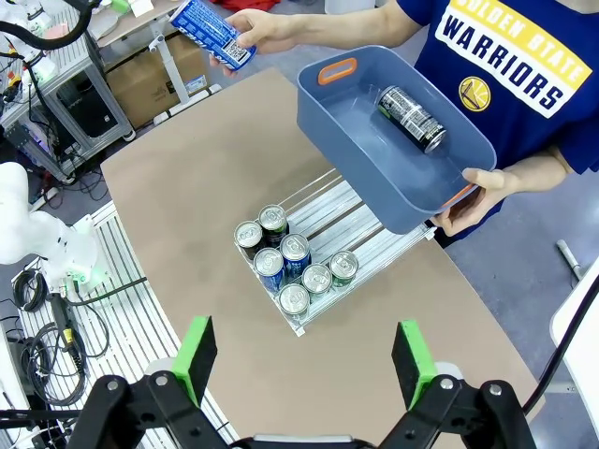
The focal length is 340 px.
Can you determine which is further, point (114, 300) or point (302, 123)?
point (114, 300)

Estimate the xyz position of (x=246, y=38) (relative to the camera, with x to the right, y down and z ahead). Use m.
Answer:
(-0.080, -0.298, 0.456)

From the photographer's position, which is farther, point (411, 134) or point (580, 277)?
point (580, 277)

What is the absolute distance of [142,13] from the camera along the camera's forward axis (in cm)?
129.9

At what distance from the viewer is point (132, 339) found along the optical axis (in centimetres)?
79.6

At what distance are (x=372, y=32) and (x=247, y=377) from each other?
0.735 meters

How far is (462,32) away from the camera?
47.2 cm

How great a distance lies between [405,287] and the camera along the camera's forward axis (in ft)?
2.292

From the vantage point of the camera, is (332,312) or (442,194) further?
(332,312)

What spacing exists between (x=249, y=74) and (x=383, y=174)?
79.65 inches

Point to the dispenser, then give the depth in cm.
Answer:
(366, 246), 73.1 cm

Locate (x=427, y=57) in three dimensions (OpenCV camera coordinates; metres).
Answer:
(0.263, -0.359, 0.592)

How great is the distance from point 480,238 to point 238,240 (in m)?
1.566

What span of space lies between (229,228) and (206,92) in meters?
1.640

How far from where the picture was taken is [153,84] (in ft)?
5.753

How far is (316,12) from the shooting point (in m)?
2.354

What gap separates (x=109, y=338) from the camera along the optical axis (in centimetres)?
79.5

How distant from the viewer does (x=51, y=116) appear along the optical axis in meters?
1.611
